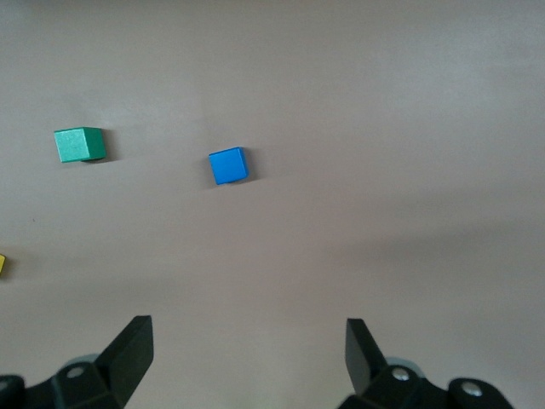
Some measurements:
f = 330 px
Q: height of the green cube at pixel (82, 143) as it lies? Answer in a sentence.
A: It stands 2.1 inches high.
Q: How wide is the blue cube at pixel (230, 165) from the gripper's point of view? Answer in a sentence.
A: I'd estimate 2.1 inches.
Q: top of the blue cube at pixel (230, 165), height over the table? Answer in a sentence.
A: Its top is 1.9 inches up.
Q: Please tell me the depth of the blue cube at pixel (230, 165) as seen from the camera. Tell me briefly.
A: About 20.2 inches.
